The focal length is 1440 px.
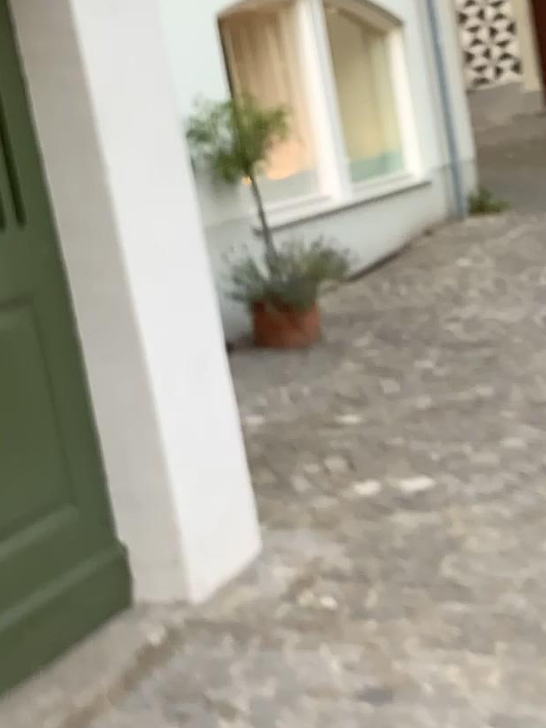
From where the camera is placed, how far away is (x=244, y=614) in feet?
12.5

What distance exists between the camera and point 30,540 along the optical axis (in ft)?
11.9

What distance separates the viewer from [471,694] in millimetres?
3167

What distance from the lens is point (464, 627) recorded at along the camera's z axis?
11.6 ft

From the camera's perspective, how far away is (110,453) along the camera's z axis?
3.87m

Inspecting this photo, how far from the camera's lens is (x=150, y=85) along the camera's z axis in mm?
3951

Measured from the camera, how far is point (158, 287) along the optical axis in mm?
3877
